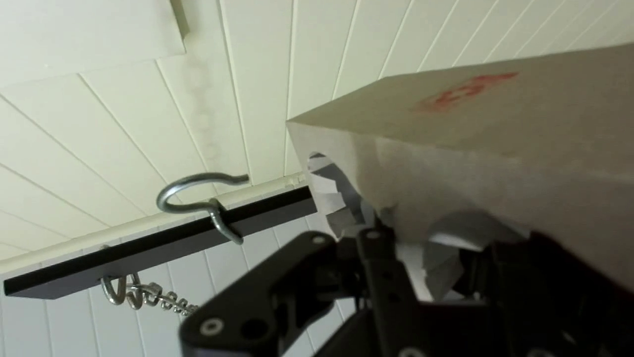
Does the gap between the lens and the spot at (32, 235) exceed 170 cm?
No.

please estimate depth for the dark flat-sided bar @ (163, 250)
(Unit: cm) A rough figure will do.
26

